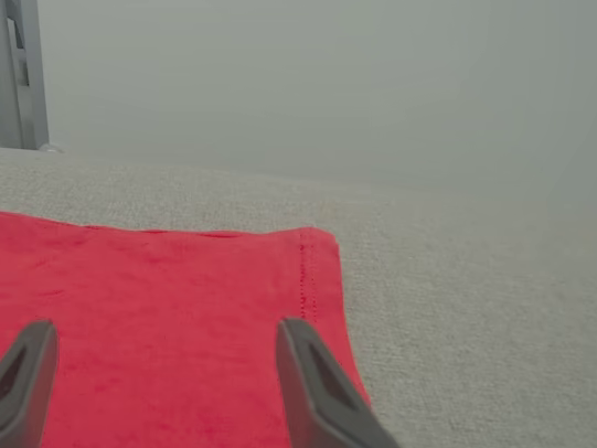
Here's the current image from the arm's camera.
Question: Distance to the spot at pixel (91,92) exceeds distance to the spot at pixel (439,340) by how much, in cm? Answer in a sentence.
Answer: The depth of the spot at pixel (91,92) exceeds that of the spot at pixel (439,340) by 34.7 centimetres.

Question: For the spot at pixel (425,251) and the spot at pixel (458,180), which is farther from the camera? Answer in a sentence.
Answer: Comparing how far the spot at pixel (425,251) and the spot at pixel (458,180) are from the camera, the farther is the spot at pixel (458,180).

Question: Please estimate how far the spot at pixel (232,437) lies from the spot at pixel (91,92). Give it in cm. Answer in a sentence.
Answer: distance from the spot at pixel (232,437) to the spot at pixel (91,92) is roughly 52.4 centimetres

